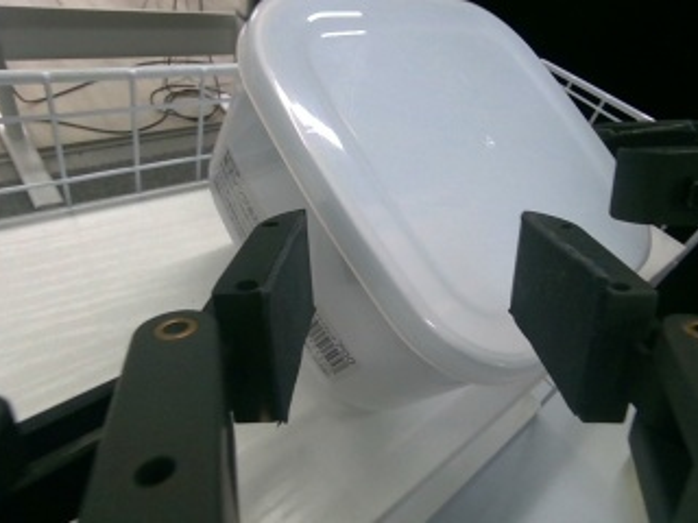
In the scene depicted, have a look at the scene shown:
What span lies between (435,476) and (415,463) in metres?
0.016

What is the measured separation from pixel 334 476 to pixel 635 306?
28.4 cm

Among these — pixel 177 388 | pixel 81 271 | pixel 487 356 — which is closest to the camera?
pixel 177 388

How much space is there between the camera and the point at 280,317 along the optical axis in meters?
0.091

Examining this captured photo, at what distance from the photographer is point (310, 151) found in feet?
0.615

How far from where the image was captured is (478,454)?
0.352m

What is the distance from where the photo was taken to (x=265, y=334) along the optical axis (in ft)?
0.278

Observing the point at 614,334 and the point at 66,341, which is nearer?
the point at 614,334

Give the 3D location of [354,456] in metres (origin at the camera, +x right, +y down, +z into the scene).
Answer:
(0.004, 0.137, 0.331)

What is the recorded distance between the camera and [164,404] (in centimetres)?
6.2

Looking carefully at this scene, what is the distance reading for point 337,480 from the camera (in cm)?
31.6

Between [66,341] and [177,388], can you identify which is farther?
[66,341]

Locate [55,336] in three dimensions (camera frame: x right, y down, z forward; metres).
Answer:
(-0.215, 0.055, 0.361)

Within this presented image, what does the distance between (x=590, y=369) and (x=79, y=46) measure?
68.15 inches

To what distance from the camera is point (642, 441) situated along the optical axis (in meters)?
0.075

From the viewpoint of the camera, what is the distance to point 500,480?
1.171 ft

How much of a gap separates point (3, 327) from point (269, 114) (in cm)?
29.0
